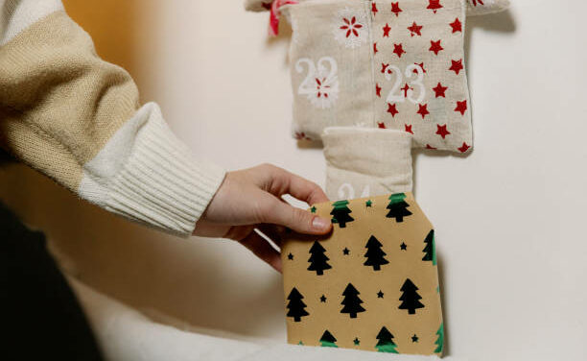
**How far off is the kraft paper gift bag at 366,279 from whoever took this picture? Roughly is fine.**
From the lens, the kraft paper gift bag at 366,279 is about 874 mm away.

**What depth does the camera see the sweater cuff at 150,177 at? Roughly is fine.**
From the lens, the sweater cuff at 150,177 is about 858 mm away.

**How far do you reckon the kraft paper gift bag at 366,279 is from the cream fabric pouch at 366,162? Roughly is fine.**
The kraft paper gift bag at 366,279 and the cream fabric pouch at 366,162 are 128 mm apart.

**Camera distance of the cream fabric pouch at 366,162? Roughly is fine.**
Seen from the camera, the cream fabric pouch at 366,162 lies at a depth of 912 mm.

